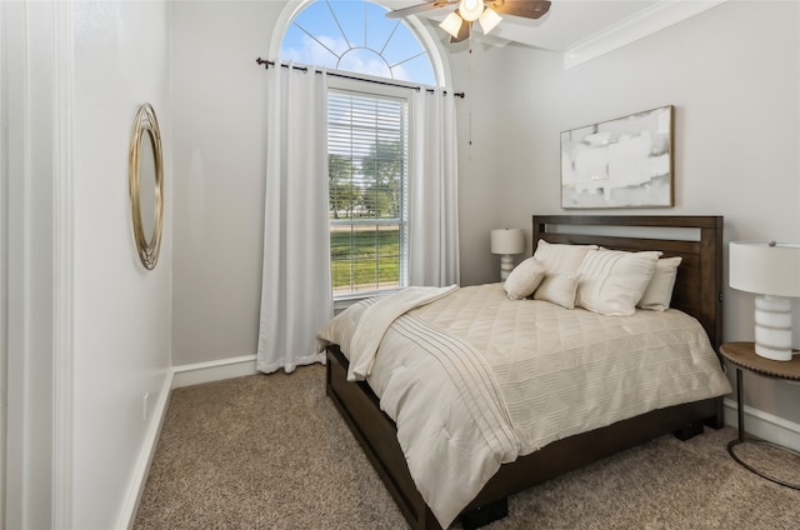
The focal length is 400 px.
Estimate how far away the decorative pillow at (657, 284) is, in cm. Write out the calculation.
Opposite edges: (666, 257), (652, 310)
Real size ~ 34.1 cm
Apparent size = sqrt((666 - 652)**2 + (310 - 257)**2) = 55 px
Depth = focal length * real size / apparent size = 400 * 34.1 / 55 = 248.0 cm
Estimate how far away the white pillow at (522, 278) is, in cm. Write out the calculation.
Opposite edges: (541, 263), (507, 297)
Real size ~ 33.1 cm
Apparent size = sqrt((541 - 507)**2 + (297 - 263)**2) = 48 px
Depth = focal length * real size / apparent size = 400 * 33.1 / 48 = 275.8 cm
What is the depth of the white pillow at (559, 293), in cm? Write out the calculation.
Opposite edges: (534, 293), (576, 293)
Real size ~ 28.2 cm
Apparent size = 576 - 534 = 42 px
Depth = focal length * real size / apparent size = 400 * 28.2 / 42 = 268.6 cm
